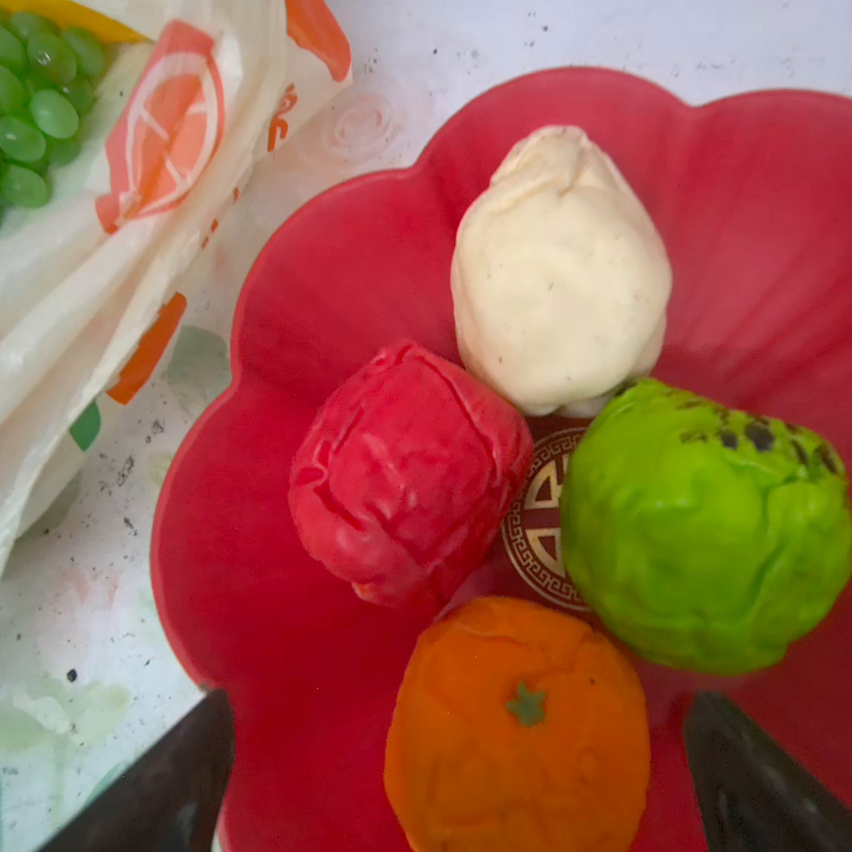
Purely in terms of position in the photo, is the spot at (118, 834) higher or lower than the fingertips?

Lower

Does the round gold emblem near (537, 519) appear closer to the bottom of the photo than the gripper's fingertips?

No

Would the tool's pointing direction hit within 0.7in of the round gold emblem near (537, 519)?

No

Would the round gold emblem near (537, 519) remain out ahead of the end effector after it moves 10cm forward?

No

